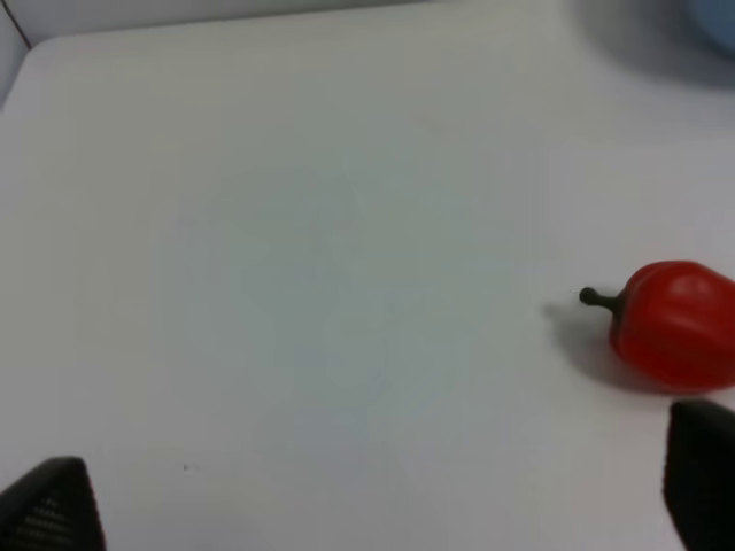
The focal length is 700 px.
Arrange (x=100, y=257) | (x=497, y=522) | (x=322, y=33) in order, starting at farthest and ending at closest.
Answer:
(x=322, y=33) > (x=100, y=257) > (x=497, y=522)

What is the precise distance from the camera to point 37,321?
397 millimetres

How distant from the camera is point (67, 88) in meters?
0.538

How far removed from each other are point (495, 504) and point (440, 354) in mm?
80

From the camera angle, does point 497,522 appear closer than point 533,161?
Yes

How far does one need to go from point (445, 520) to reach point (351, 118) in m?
0.282

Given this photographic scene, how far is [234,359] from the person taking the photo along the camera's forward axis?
369 millimetres

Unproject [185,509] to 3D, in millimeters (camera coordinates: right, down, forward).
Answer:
(-82, 108, 320)

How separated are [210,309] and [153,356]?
0.040 m

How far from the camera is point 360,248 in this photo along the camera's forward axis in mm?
409

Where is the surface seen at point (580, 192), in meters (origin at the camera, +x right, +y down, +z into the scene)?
(0.129, -0.048, 0.422)

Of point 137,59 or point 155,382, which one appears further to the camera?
point 137,59

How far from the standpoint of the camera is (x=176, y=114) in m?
0.506

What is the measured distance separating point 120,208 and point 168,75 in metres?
0.140

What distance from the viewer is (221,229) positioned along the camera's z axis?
1.409ft

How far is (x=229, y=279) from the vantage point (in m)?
0.404

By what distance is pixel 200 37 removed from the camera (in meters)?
0.566

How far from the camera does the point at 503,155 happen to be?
0.447 m

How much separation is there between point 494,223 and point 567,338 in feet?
0.285

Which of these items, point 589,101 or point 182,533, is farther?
point 589,101

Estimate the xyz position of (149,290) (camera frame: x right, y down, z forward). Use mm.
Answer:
(-125, 11, 404)

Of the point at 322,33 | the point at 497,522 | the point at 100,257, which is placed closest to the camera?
the point at 497,522

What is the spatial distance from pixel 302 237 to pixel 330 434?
0.429 ft
